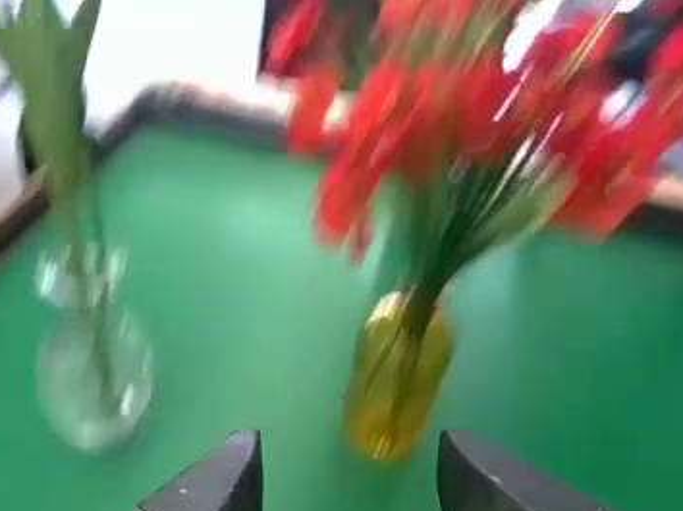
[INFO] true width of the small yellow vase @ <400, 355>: 5.9 centimetres
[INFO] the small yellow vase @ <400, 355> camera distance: 40.2 centimetres
